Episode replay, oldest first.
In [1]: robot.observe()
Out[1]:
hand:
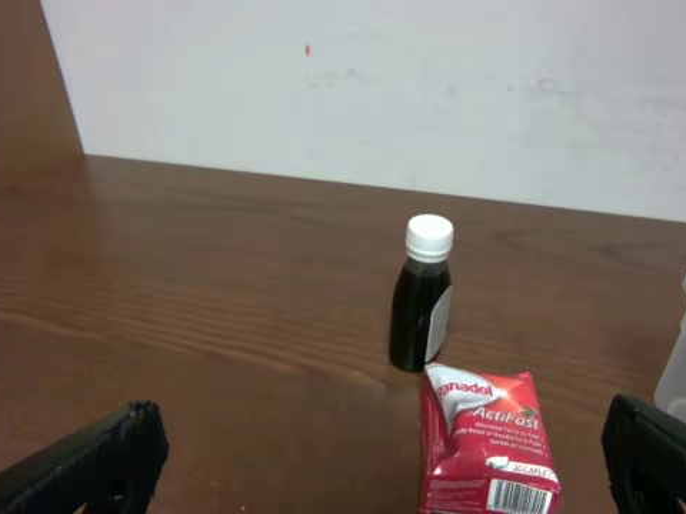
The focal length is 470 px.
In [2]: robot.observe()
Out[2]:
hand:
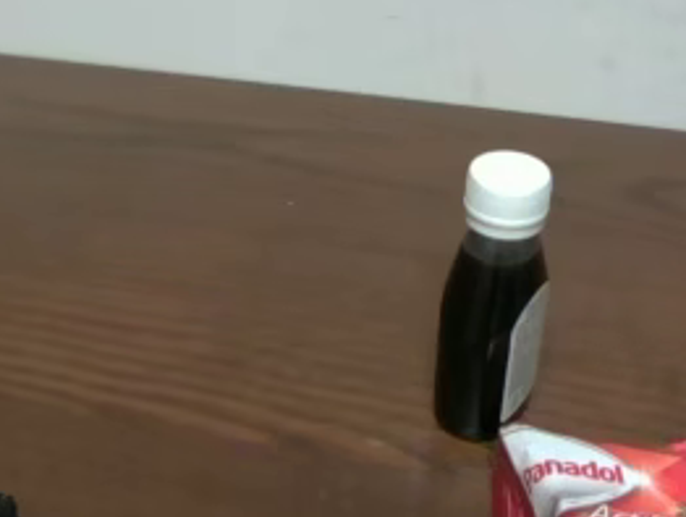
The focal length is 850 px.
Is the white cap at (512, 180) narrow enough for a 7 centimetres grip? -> yes
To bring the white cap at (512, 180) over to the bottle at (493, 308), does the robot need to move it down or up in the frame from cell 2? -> down
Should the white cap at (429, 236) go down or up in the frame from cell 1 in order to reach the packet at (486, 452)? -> down
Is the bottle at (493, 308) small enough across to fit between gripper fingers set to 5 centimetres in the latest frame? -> yes
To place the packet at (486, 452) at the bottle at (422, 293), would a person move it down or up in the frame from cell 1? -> up
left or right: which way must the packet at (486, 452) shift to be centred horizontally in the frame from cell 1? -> left
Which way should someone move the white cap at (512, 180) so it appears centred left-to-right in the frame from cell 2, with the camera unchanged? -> left
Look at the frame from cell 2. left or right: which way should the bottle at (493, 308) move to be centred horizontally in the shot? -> left
